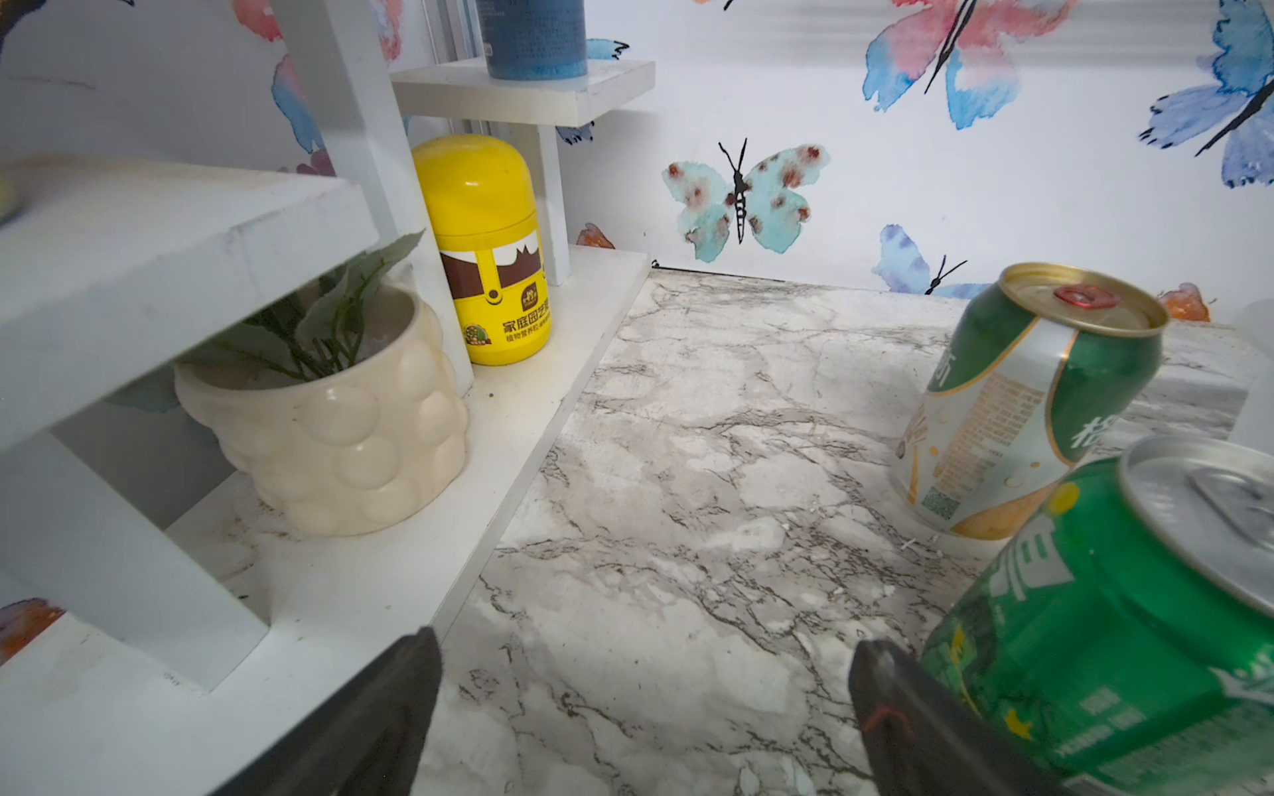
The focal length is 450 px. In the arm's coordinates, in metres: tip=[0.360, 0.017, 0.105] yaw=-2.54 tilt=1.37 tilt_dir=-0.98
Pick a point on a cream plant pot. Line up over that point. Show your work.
Cream plant pot: pixel (347, 446)
Where the gripper would land: (640, 792)
Error right in the picture ~ -0.116 m
Error up in the picture ~ 0.087 m
Picture right, in the arm's axes = (cos(yaw), sin(yaw)) = (cos(-2.54), sin(-2.54)) = (-0.824, -0.566)
Picture up, in the arm's axes = (-sin(yaw), cos(yaw)) = (0.566, -0.824)
Move = error right * picture right + error up * picture up = -0.116 * (-0.824, -0.566) + 0.087 * (0.566, -0.824) = (0.145, -0.006) m
Target = tip + move = (0.360, 0.017) + (0.145, -0.006) = (0.505, 0.011) m
Length of the move = sqrt(0.145**2 + (-0.006)**2) = 0.145 m
Already lined up (within 0.02 m)? 0.145 >= 0.02, so no
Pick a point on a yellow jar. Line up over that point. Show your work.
Yellow jar: pixel (475, 178)
Where the gripper would land: (640, 792)
Error right in the picture ~ -0.090 m
Error up in the picture ~ 0.219 m
Picture right, in the arm's axes = (cos(yaw), sin(yaw)) = (cos(-2.54), sin(-2.54)) = (-0.824, -0.566)
Picture up, in the arm's axes = (-sin(yaw), cos(yaw)) = (0.566, -0.824)
Move = error right * picture right + error up * picture up = -0.090 * (-0.824, -0.566) + 0.219 * (0.566, -0.824) = (0.198, -0.130) m
Target = tip + move = (0.360, 0.017) + (0.198, -0.130) = (0.558, -0.113) m
Length of the move = sqrt(0.198**2 + (-0.130)**2) = 0.237 m
Already lined up (within 0.02 m)? 0.237 >= 0.02, so no
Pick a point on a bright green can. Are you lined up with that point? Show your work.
Bright green can: pixel (1103, 645)
Where the gripper would land: (640, 792)
Error right in the picture ~ 0.110 m
Error up in the picture ~ 0.007 m
Picture right, in the arm's axes = (cos(yaw), sin(yaw)) = (cos(-2.54), sin(-2.54)) = (-0.824, -0.566)
Picture up, in the arm's axes = (-sin(yaw), cos(yaw)) = (0.566, -0.824)
Move = error right * picture right + error up * picture up = 0.110 * (-0.824, -0.566) + 0.007 * (0.566, -0.824) = (-0.087, -0.068) m
Target = tip + move = (0.360, 0.017) + (-0.087, -0.068) = (0.273, -0.051) m
Length of the move = sqrt((-0.087)**2 + (-0.068)**2) = 0.110 m
Lined up (within 0.02 m)? 0.110 >= 0.02, so no
